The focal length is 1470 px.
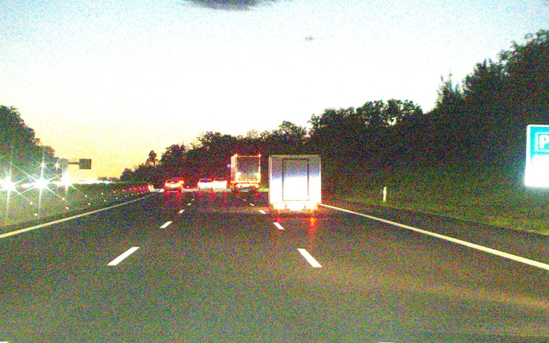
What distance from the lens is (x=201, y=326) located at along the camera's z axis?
48.4 feet

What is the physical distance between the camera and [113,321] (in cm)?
1530

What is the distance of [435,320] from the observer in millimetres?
15605

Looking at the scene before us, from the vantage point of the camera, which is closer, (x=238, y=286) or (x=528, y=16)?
(x=238, y=286)

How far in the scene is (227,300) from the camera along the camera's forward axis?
1785 cm

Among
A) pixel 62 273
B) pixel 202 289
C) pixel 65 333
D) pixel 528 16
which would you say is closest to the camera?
pixel 65 333

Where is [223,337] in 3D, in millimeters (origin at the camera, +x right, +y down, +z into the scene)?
(-480, 1555, 13804)

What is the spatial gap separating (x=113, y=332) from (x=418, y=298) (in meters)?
5.55

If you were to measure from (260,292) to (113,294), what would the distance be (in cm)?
194

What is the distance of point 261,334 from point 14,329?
2430 mm

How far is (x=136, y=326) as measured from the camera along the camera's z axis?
14680 mm

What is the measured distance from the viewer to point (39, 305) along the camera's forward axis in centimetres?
1690

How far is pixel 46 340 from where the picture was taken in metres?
13.4

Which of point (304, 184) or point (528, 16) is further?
point (304, 184)

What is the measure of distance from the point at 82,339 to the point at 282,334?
188 cm

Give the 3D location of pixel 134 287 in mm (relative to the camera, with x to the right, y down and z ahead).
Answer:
(-1867, 1536, 19604)

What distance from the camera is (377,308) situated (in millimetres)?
16922

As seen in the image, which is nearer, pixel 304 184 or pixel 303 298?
pixel 303 298

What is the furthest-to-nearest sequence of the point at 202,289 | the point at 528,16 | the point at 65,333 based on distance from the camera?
the point at 528,16 > the point at 202,289 > the point at 65,333

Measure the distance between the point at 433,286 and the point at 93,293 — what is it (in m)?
4.76

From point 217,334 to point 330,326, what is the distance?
1.42 meters

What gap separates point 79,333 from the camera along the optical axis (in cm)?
1398

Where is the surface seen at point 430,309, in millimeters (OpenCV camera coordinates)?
(1802, 1583, 16958)
